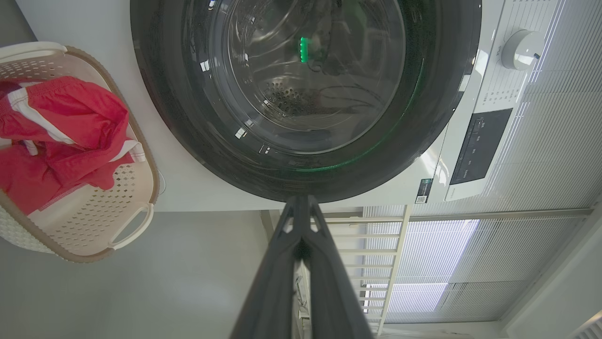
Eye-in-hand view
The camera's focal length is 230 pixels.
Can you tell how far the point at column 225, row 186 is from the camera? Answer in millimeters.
493 millimeters
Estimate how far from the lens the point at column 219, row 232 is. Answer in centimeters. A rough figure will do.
103 centimeters
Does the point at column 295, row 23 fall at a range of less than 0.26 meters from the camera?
Nope
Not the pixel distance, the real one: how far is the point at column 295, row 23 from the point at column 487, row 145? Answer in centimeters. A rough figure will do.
41 centimeters
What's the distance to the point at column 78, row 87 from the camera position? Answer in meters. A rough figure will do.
0.29 meters
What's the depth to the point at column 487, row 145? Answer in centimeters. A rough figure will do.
42 centimeters
